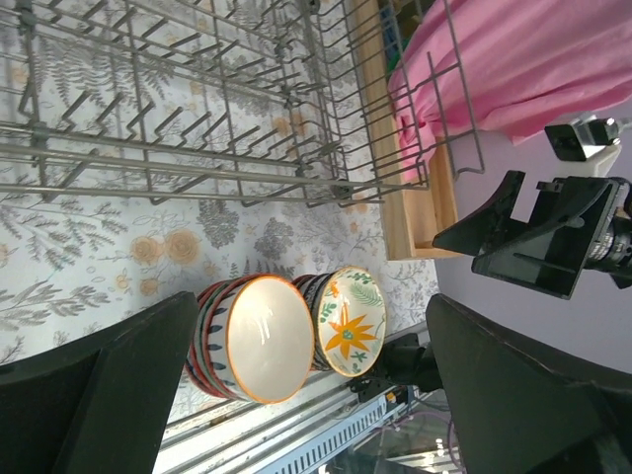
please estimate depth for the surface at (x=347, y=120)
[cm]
71 cm

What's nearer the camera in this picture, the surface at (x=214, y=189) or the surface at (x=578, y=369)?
The surface at (x=578, y=369)

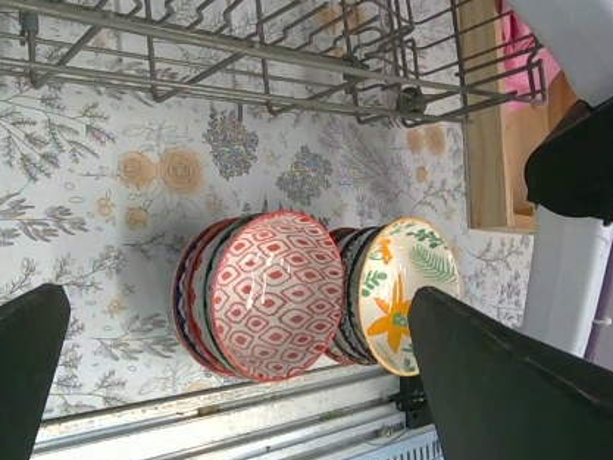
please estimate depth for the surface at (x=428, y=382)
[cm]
14 cm

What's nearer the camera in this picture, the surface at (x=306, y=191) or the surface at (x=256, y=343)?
The surface at (x=256, y=343)

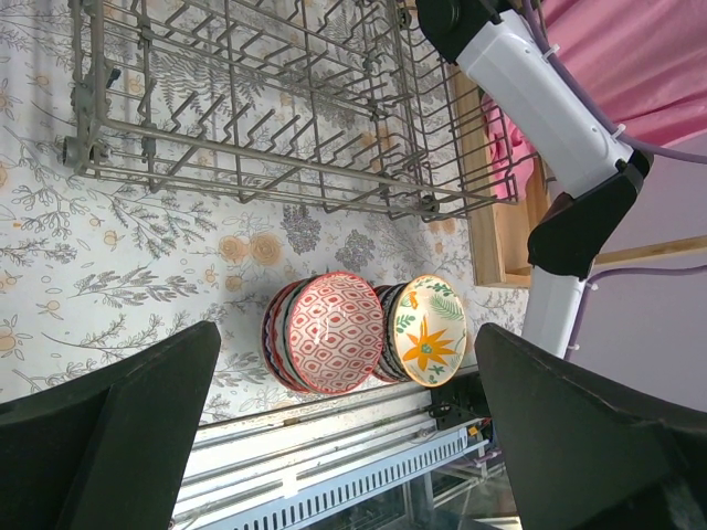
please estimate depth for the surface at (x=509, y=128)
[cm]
79 cm

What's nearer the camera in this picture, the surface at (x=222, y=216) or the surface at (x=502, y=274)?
The surface at (x=222, y=216)

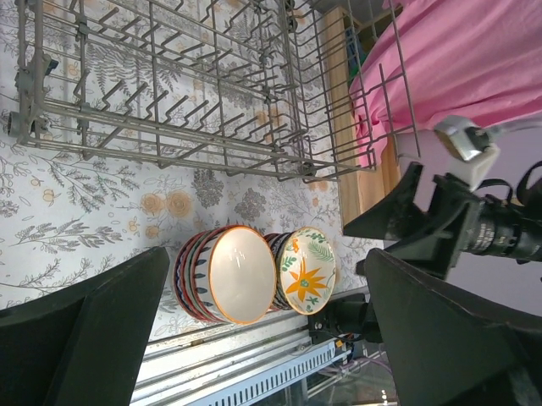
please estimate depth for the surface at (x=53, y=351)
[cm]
7 cm

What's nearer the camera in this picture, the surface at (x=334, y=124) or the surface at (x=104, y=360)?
The surface at (x=104, y=360)

